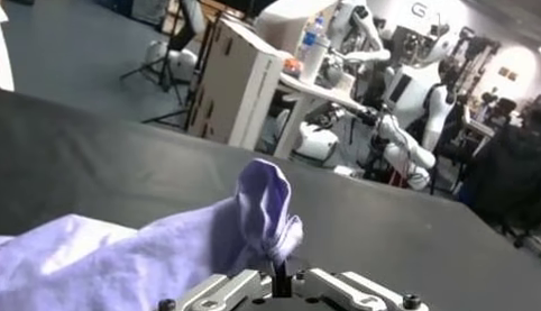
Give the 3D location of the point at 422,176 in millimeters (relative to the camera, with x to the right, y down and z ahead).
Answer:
(900, 128, 2195)

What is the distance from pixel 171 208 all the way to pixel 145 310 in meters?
0.193

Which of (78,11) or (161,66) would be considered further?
(78,11)

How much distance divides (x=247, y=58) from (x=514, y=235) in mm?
2764

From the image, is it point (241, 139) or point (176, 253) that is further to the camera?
point (241, 139)

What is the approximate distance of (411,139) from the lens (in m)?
1.843

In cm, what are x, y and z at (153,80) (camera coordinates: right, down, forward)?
(-108.4, -69.0, 341.6)

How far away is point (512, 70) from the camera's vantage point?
5.878 meters

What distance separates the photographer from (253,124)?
1419 millimetres

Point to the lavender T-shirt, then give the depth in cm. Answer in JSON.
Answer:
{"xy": [72, 293], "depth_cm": 24.2}

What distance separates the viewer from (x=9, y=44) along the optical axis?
286.0cm

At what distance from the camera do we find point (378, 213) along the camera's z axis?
2.139 ft

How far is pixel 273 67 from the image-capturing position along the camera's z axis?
4.398ft

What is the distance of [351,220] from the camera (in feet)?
1.932

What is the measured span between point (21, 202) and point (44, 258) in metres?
0.106

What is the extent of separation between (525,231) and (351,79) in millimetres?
2368

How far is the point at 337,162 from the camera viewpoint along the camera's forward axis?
130.44 inches

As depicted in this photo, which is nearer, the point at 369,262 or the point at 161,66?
the point at 369,262
